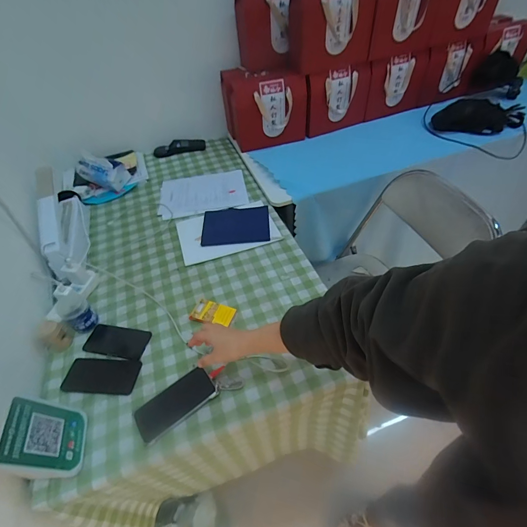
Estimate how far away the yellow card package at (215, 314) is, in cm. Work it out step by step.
Edges: (193, 308), (233, 318)
Physical size ≈ 10.1 cm
Size in the image = sqrt((233 - 193)^2 + (318 - 308)^2) = 41 px
Focal length ≈ 310 px
Depth = focal length * physical size / size in the image = 310 * 10.1 / 41 = 76.4 cm
